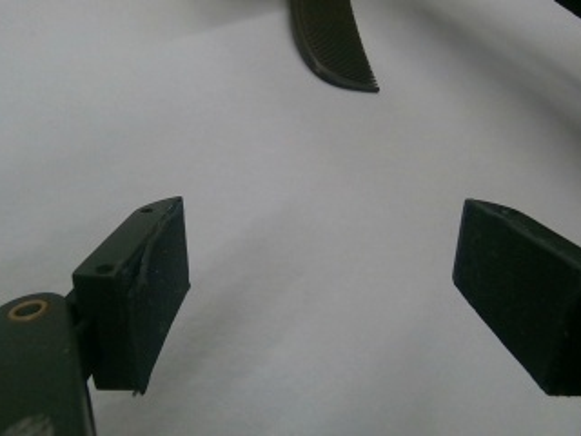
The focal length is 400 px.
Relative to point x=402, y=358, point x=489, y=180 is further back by 8.6 cm.
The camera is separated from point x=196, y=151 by 17.9 cm.
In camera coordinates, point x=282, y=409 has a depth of 13.4 cm.
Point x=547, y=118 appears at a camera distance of 31.5 cm.
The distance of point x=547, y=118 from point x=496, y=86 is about 4.8 cm.
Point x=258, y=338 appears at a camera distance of 14.3 cm.
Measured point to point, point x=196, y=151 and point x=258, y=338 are 8.8 cm apart.
